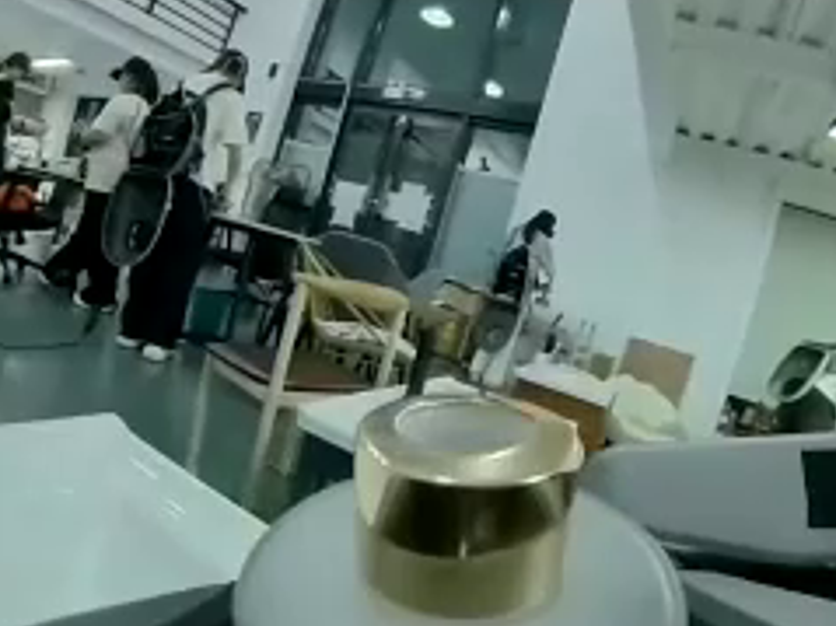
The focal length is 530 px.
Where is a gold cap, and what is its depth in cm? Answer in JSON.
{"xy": [459, 480], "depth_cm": 5.6}
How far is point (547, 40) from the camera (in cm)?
505.2
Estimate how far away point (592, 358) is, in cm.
458.0
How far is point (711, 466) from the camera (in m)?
0.13
